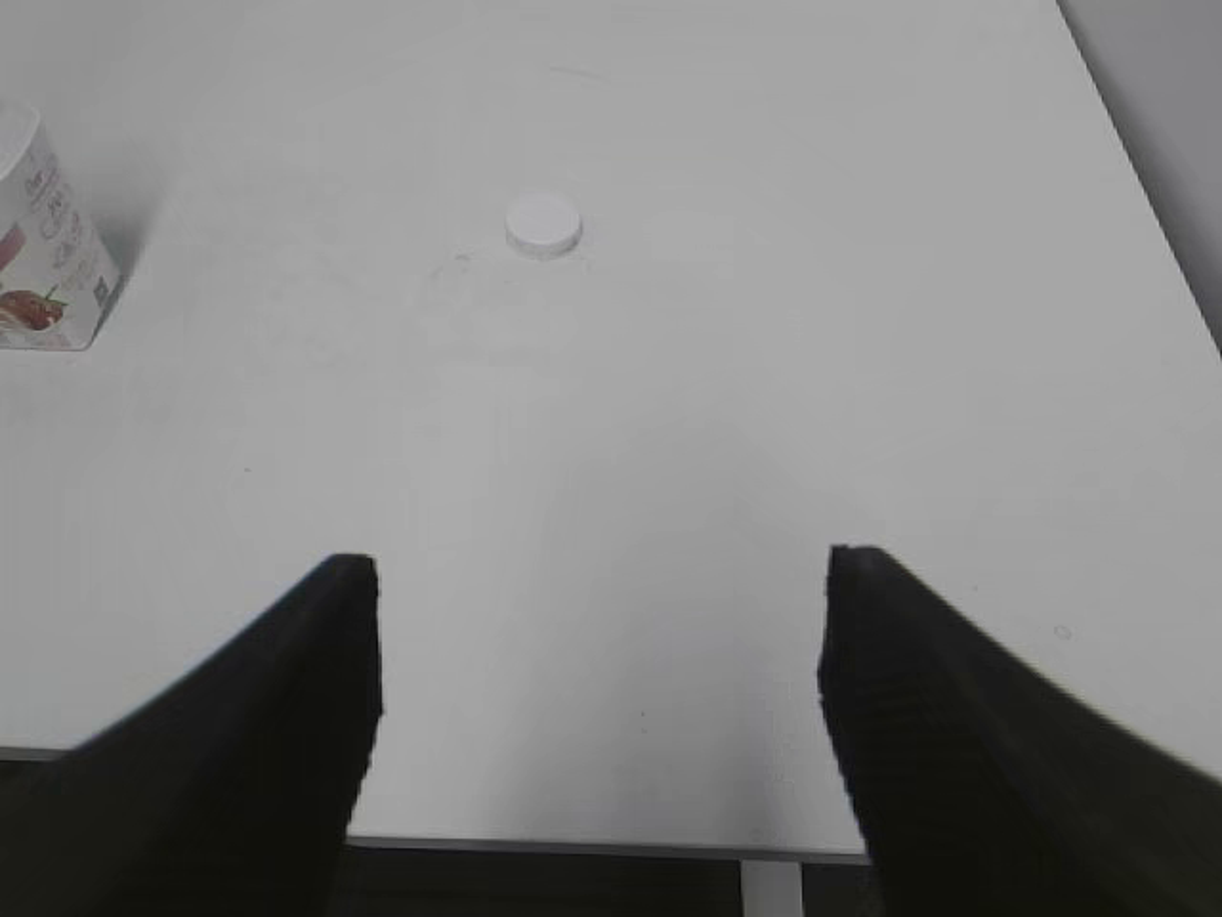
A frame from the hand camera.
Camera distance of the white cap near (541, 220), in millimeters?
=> 466 millimeters
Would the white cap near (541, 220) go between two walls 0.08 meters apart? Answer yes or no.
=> yes
